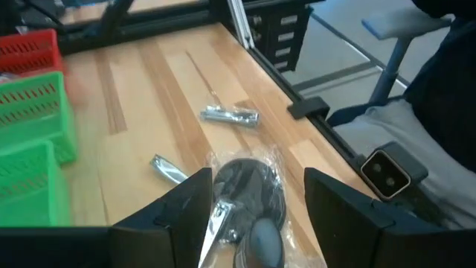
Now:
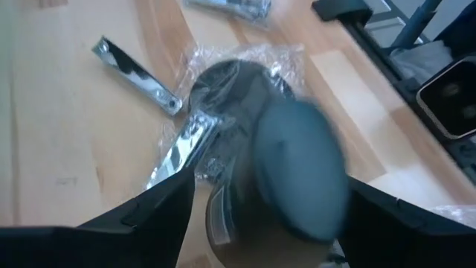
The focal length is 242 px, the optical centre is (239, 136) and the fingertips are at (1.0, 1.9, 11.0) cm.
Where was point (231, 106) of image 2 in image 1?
[239, 194]
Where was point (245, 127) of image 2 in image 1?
[249, 207]
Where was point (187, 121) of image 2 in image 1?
[214, 206]
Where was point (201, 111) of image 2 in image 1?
[222, 200]
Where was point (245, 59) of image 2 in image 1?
[246, 158]
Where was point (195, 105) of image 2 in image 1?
[217, 195]
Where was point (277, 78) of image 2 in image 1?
[267, 170]
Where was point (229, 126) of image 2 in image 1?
[240, 208]
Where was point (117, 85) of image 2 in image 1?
[167, 186]
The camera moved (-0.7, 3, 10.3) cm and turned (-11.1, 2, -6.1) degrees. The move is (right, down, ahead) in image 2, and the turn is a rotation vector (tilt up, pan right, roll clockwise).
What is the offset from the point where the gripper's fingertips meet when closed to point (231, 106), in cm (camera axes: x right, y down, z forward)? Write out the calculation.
In image 1: (239, 194)
Lens distortion: small
With the camera's turn undone = (239, 194) rotated by (11.1, -2, 6.1) degrees = (227, 145)
Shift in y = 145 - 106 = 39 px
Pixels from centre = 145 - 136 = 9 px
Depth = (focal length * move down - pixels from centre * move ahead) / shift = (242 * 3 - 9 * 10.3) / 39 = (726 - 92.7) / 39 = 633.3 / 39 = 16.2 cm
Right of the camera = (x - centre x) * depth / focal length = (231 - 239) * 16.2 / 242 = -0.5 cm
Down from the camera = (y - centre y) * depth / focal length = (106 - 136) * 16.2 / 242 = -2.0 cm
From the fingertips = (right, down, depth) - fingertips = (-0.5, -2.0, 16.2) - (1.0, 1.9, 11.0) = (-1.5, -3.9, 5.2) cm
Would closing now pinch that exact spot? no
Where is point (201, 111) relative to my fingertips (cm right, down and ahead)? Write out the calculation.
In image 1: (222, 200)
Lens distortion: small
With the camera's turn undone = (222, 200) rotated by (11.1, -2, 6.1) degrees = (210, 149)
Shift in y = 149 - 111 = 38 px
Pixels from centre = 149 - 136 = 13 px
Depth = (focal length * move down - pixels from centre * move ahead) / shift = (242 * 3 - 13 * 10.3) / 38 = (726 - 133.9) / 38 = 592.1 / 38 = 15.6 cm
Right of the camera = (x - centre x) * depth / focal length = (201 - 239) * 15.6 / 242 = -2.4 cm
Down from the camera = (y - centre y) * depth / focal length = (111 - 136) * 15.6 / 242 = -1.6 cm
From the fingertips = (right, down, depth) - fingertips = (-2.4, -1.6, 15.6) - (1.0, 1.9, 11.0) = (-3.4, -3.5, 4.6) cm
Would closing now pinch that exact spot? no
